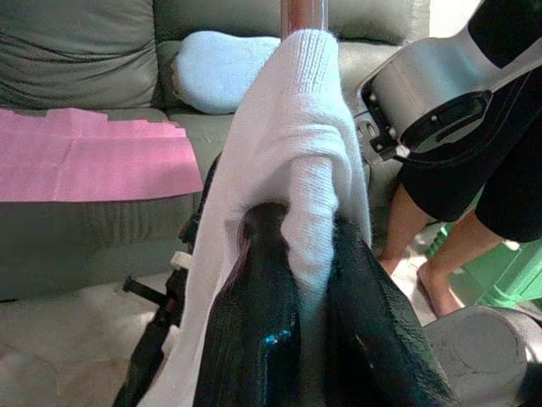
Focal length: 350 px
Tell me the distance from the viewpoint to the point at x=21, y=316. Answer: Approx. 35.4 inches
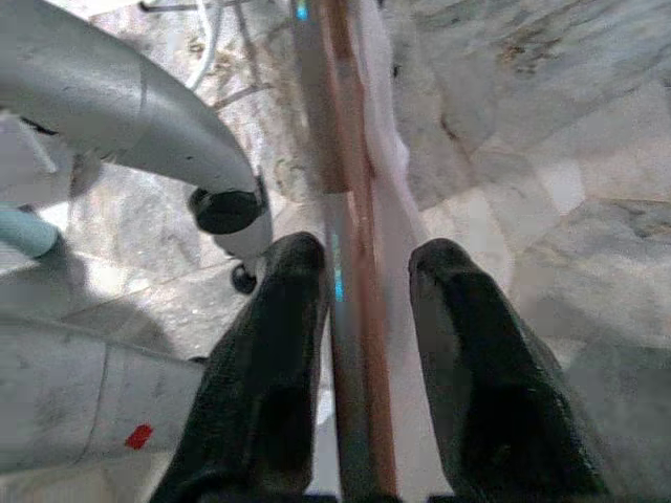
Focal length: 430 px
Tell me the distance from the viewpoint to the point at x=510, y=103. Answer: Approx. 38.5 inches
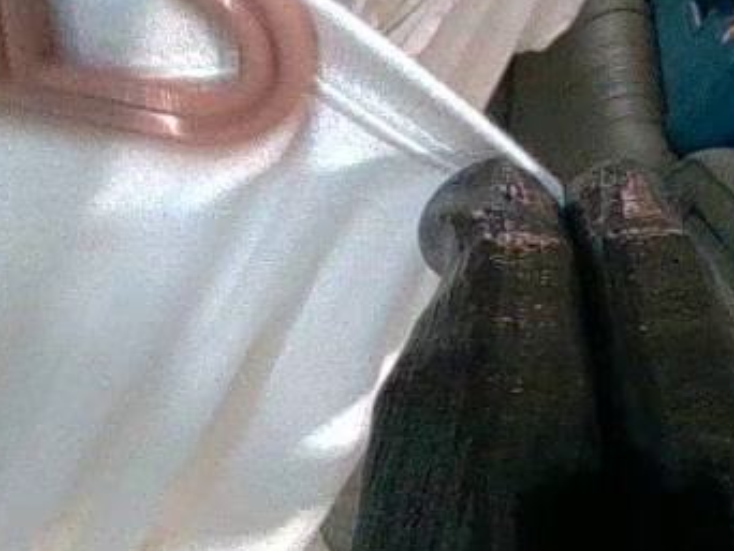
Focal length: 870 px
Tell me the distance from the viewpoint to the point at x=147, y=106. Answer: Approx. 4.5 inches
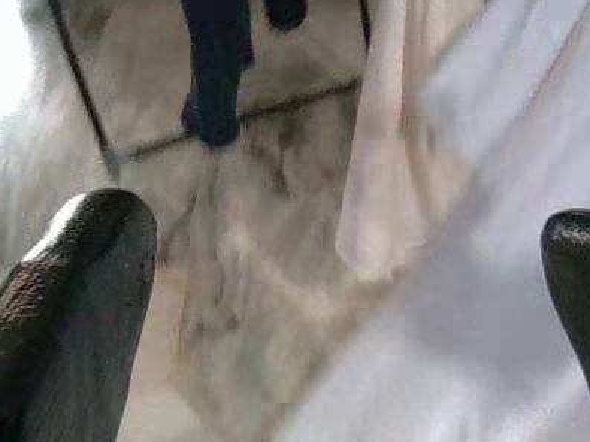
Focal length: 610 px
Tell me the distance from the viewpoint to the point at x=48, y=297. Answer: Approx. 2.7 inches
